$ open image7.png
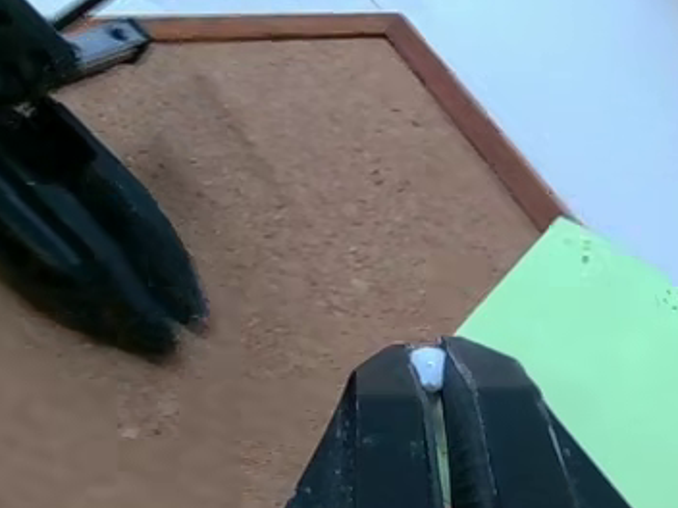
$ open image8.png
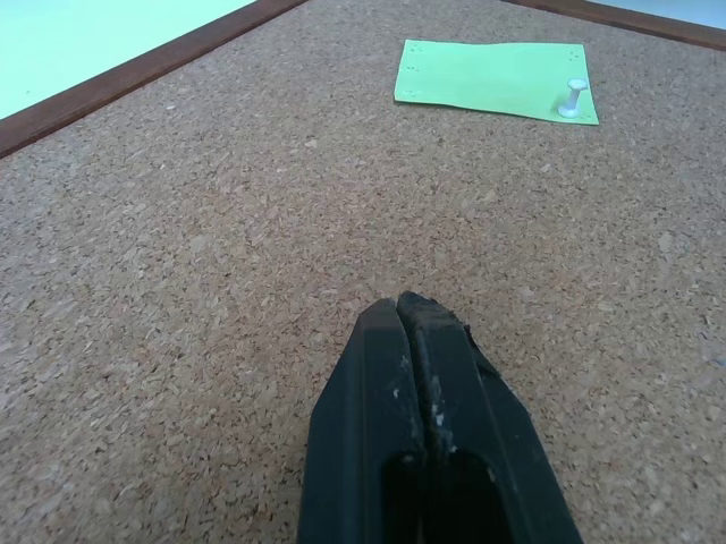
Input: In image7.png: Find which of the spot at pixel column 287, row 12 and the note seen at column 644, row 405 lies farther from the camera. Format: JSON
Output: {"estimate": "spot at pixel column 287, row 12"}
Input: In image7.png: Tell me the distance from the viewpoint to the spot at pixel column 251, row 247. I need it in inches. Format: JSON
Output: {"estimate_in": 9.4}
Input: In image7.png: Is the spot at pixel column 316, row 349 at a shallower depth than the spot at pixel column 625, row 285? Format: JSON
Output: {"estimate": false}
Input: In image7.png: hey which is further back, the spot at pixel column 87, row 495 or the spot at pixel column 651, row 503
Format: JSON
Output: {"estimate": "spot at pixel column 87, row 495"}
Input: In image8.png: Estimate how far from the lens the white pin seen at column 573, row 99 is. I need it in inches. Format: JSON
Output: {"estimate_in": 6.2}
